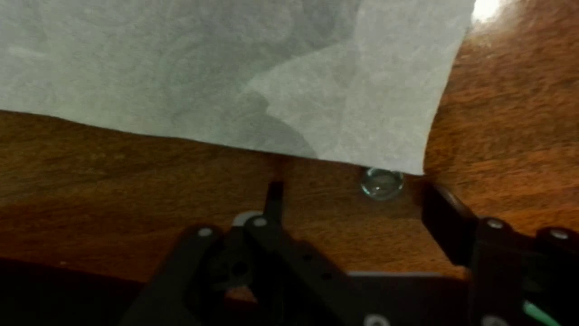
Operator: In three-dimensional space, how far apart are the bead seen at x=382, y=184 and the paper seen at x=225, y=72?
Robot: 4 in
